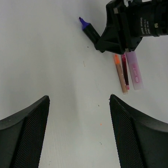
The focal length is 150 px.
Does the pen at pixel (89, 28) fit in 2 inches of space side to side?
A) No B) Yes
B

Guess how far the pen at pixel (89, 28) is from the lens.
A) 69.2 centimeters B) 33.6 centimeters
B

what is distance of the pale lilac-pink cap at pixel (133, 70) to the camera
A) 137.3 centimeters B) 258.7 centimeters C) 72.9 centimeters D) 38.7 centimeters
D

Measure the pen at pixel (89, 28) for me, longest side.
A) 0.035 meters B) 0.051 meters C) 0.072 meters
C

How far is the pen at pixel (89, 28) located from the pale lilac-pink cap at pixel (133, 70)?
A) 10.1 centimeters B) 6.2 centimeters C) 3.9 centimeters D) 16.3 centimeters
D

